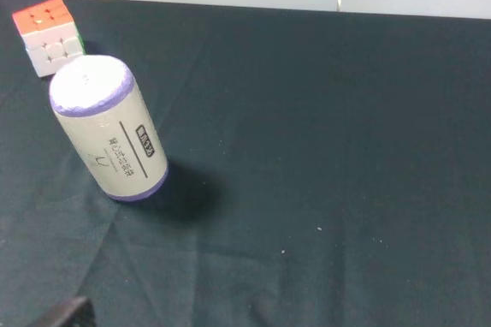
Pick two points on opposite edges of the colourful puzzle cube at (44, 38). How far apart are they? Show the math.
Real span ≈ 6.1 cm
Edge pixels: (25, 46), (75, 26)
Span in the image = √((75 − 25)² + (46 − 26)²) = 54 px
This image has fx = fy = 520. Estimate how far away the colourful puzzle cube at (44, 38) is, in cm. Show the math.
Depth = focal length × real span / span in the image = 520 × 6.1 / 54 = 58.7 cm
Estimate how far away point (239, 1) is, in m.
0.684
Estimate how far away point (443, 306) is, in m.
0.394
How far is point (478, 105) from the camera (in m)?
0.537
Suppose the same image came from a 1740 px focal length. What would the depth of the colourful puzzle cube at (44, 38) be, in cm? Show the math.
Depth = focal length × real span / span in the image = 1740 × 6.1 / 54 = 196.6 cm
